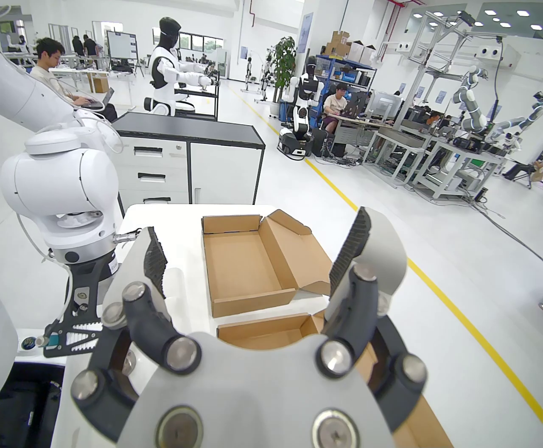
Pixel (187, 198) sits deeper in the scene than pixel (79, 294), by 0.898m.
The segment joining pixel (264, 259) and pixel (362, 134) has a length of 4.188m.
The difference in camera distance, pixel (264, 259) minus pixel (66, 401), is 0.349m.
Comparing pixel (468, 228) and pixel (259, 331), the more distant object is pixel (468, 228).
The range from the camera to pixel (362, 134) is 3.914m.
